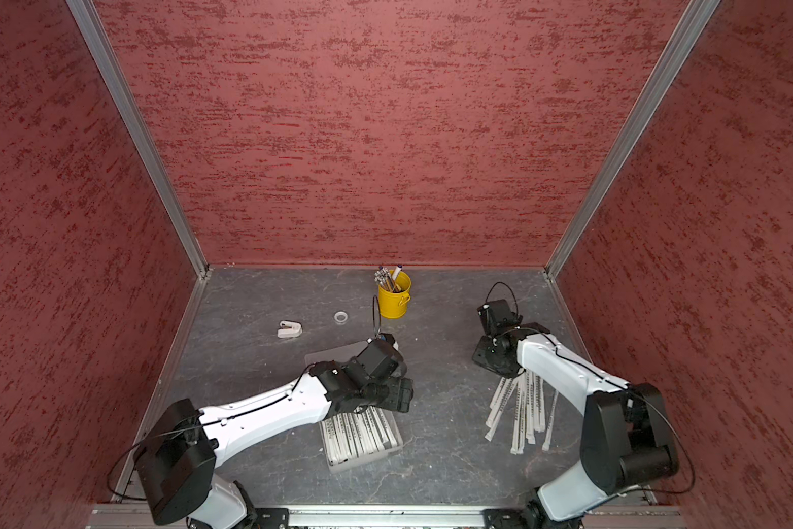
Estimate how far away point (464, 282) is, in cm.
120.5
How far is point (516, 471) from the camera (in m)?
0.833
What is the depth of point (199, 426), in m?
0.448
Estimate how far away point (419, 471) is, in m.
0.832
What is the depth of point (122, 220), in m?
0.859
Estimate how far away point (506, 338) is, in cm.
67.6
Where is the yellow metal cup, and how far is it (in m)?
(391, 304), 1.060 m
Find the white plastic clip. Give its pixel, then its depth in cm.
(287, 329), 105.4 cm
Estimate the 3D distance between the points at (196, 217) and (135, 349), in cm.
43.2
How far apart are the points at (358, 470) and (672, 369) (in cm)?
72.1
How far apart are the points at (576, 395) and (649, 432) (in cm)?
9.3
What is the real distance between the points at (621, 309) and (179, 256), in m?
1.263
